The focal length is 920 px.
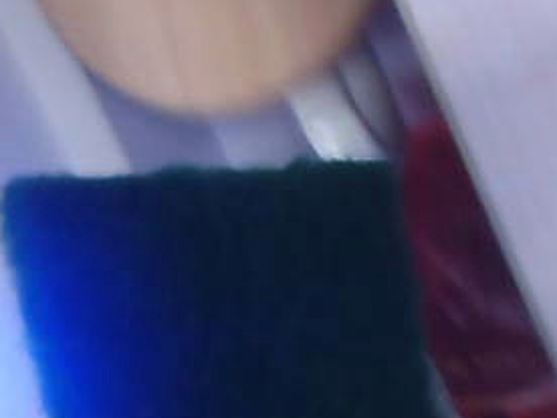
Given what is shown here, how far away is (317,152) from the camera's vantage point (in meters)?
0.251

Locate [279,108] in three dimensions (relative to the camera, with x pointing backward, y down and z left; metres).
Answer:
(-0.252, -0.027, 0.000)

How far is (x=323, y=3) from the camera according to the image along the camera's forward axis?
229mm

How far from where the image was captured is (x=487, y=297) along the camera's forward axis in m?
0.286

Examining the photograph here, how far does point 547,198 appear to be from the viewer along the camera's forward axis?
0.143 m

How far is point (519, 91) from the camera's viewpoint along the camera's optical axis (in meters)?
0.141

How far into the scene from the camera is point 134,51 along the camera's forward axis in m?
0.249

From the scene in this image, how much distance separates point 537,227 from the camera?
14.5 centimetres

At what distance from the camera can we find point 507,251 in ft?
0.485

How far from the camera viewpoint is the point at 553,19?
0.452ft

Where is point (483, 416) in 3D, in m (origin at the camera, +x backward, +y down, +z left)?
(-0.300, 0.069, -0.068)
